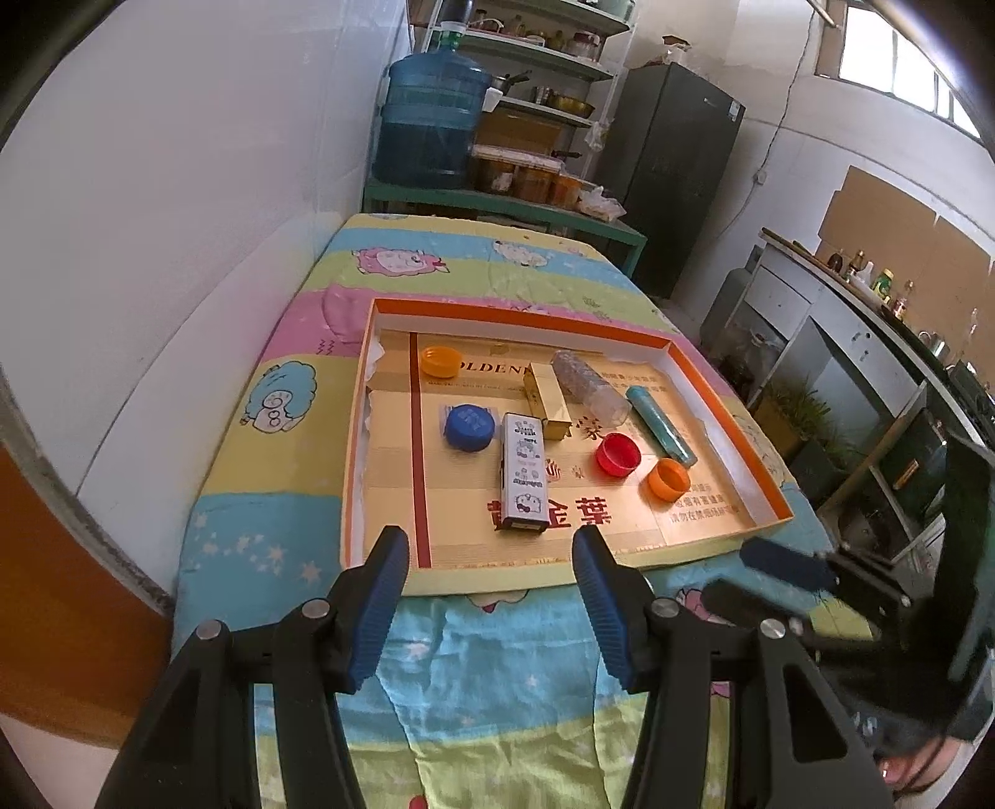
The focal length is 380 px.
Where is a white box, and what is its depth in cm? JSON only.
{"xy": [524, 473], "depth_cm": 21.6}
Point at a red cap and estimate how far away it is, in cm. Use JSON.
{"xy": [617, 455], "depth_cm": 25.6}
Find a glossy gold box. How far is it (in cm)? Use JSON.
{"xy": [548, 399], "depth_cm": 25.5}
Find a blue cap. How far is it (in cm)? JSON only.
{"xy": [470, 427], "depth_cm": 22.8}
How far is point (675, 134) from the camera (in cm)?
137.2
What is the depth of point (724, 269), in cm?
181.7
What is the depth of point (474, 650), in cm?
15.3
